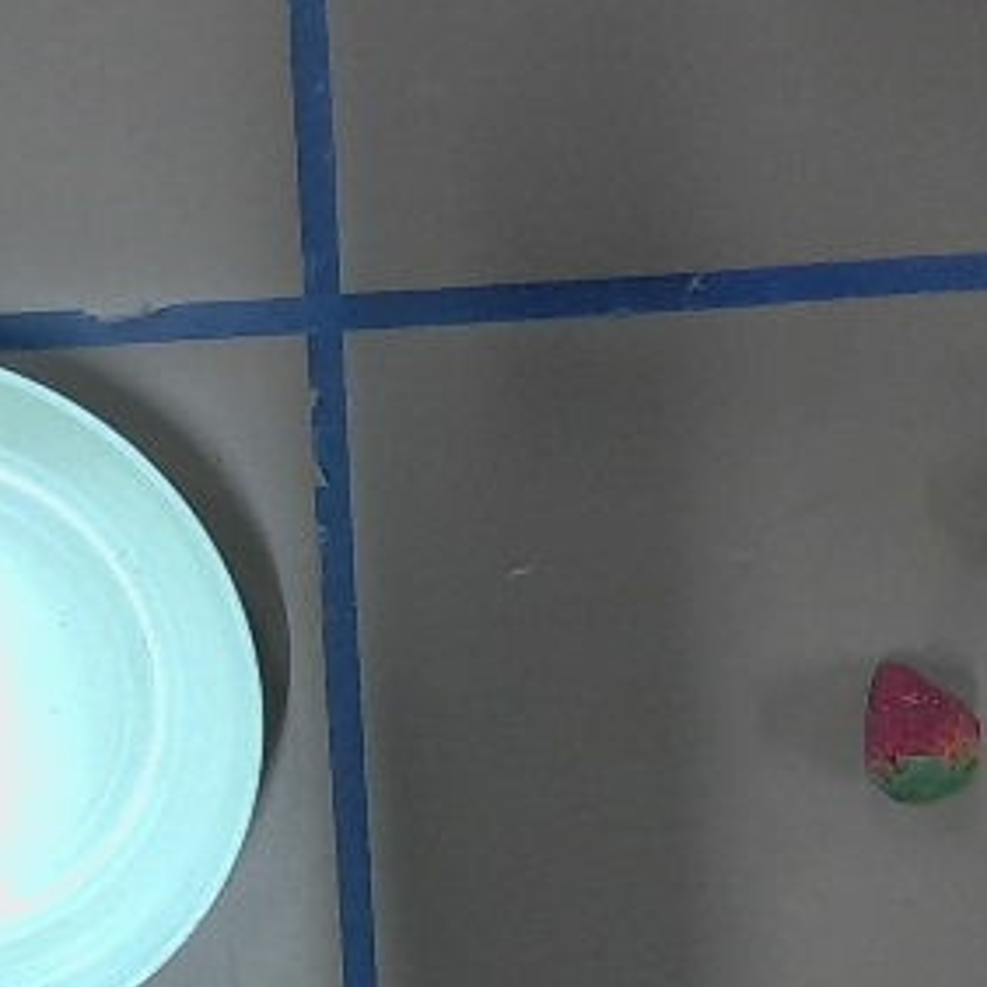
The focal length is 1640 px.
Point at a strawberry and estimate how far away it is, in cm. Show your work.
Position in the image: (925, 736)
Endpoints: (924, 677), (924, 799)
Apparent span = 799 - 677 = 122 px
Physical span ≈ 3.4 cm
Depth = focal length · physical span / apparent span = 1640 · 3.4 / 122 = 45.7 cm
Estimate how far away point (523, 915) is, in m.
0.48
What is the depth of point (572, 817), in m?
0.47
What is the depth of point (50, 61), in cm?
42.0
